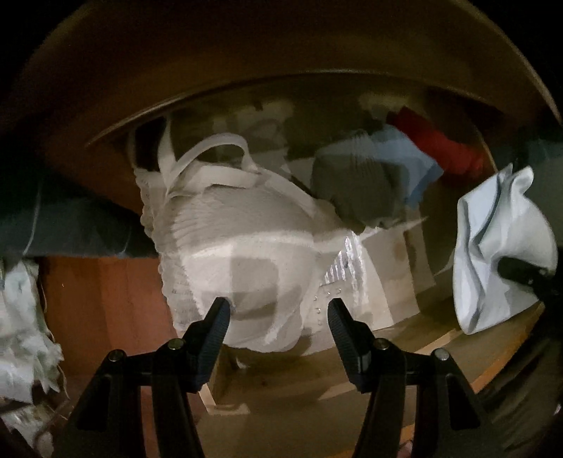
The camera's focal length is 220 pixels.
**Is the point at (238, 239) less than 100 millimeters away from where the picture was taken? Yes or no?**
No

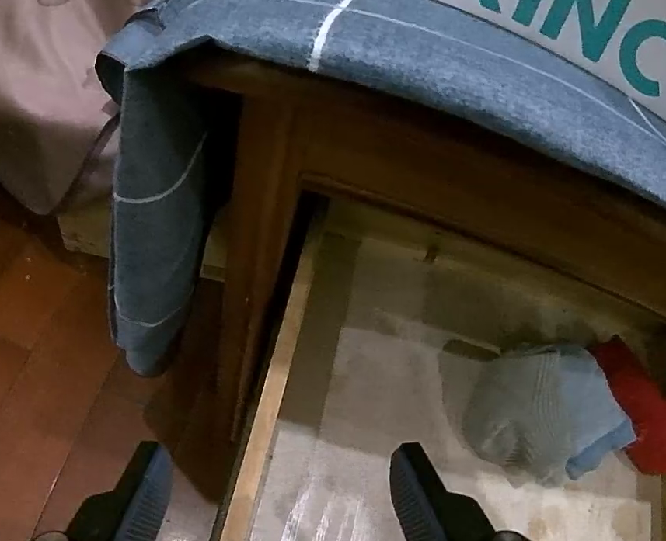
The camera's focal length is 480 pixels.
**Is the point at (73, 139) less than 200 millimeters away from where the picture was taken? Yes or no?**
No

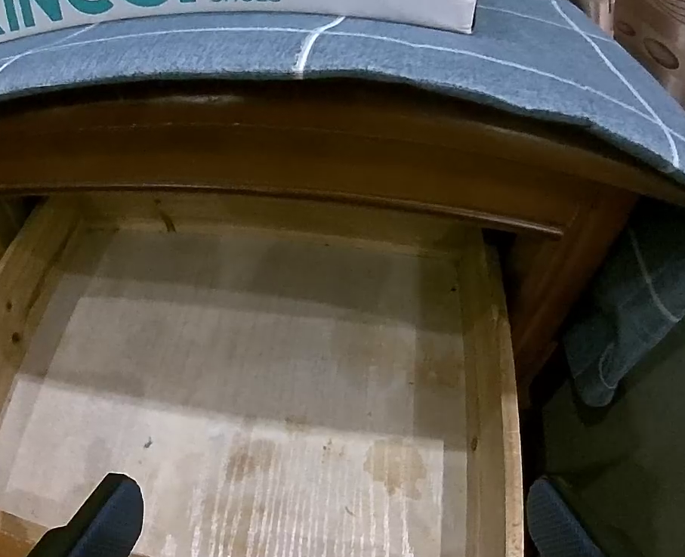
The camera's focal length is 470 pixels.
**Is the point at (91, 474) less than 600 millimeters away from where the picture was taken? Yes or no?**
Yes

